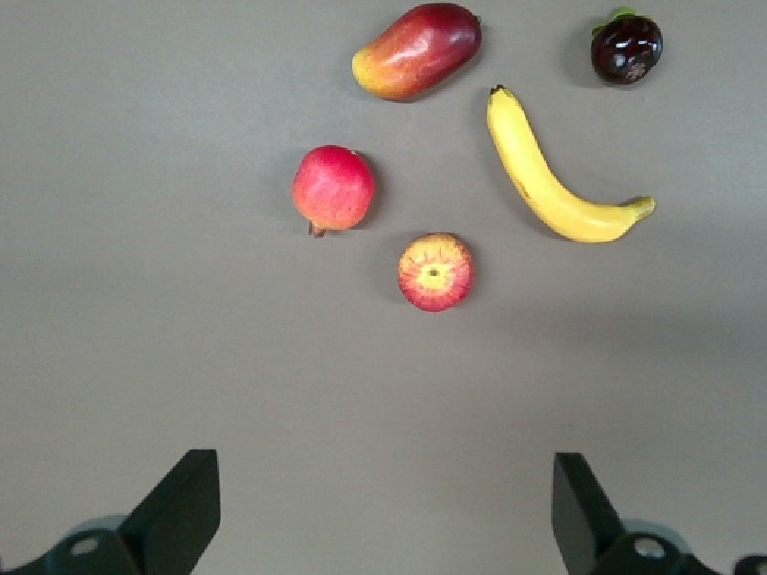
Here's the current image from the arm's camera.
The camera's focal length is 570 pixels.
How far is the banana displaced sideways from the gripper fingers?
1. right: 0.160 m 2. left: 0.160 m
1
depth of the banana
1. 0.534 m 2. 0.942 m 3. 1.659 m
1
